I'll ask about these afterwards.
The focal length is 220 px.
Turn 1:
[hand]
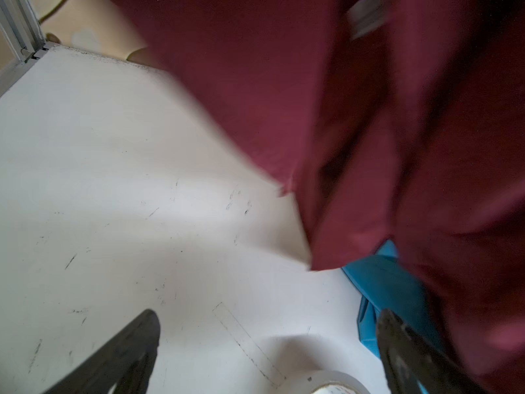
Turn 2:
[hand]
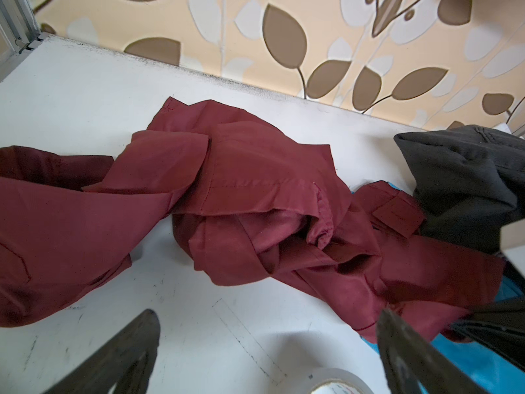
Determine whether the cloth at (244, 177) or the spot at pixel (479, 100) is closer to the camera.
Going with the cloth at (244, 177).
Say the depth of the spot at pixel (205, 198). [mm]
Roughly 187 mm.
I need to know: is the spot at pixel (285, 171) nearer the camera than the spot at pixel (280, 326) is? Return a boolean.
True
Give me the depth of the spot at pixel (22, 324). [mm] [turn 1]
Roughly 182 mm.
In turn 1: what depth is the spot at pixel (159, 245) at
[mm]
It's about 242 mm away.
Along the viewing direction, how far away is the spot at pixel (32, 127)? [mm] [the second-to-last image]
The camera is 279 mm from the spot at pixel (32, 127).
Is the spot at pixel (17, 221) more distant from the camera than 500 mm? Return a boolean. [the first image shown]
False
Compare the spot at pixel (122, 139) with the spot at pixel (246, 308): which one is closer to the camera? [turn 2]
It looks like the spot at pixel (246, 308) is nearer.
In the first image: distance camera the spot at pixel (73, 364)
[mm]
That's 177 mm.
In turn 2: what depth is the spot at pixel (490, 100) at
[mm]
About 542 mm from the camera.
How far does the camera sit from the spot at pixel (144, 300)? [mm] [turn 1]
The depth is 212 mm.
